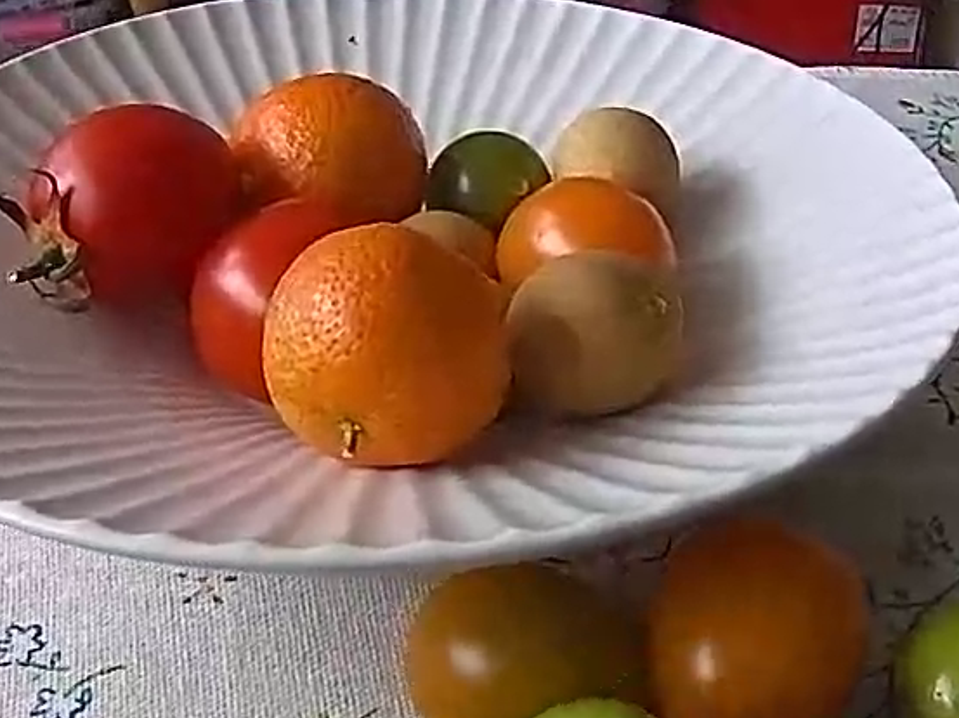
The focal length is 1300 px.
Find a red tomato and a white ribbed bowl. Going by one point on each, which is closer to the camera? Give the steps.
Red tomato: at (234, 278), depth ≈ 19.9 cm
White ribbed bowl: at (822, 247), depth ≈ 22.8 cm
Comparison: 19.9 < 22.8
Answer: red tomato
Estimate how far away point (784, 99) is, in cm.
26.0
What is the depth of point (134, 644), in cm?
18.5
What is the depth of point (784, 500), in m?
0.210
